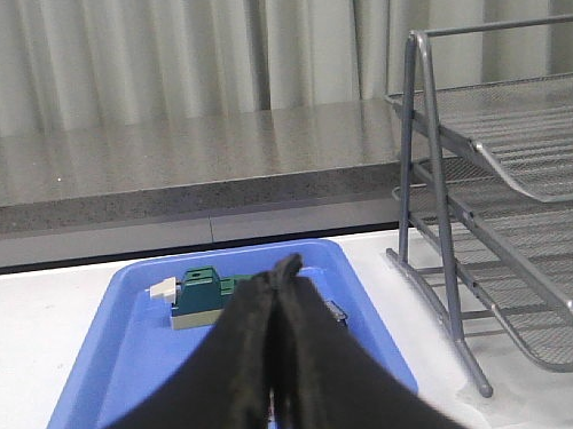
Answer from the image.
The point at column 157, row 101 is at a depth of 51.3 inches.
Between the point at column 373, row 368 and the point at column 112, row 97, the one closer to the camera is the point at column 373, row 368.
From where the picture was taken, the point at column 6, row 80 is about 48.9 inches away.
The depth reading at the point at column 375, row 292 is 24.2 inches.
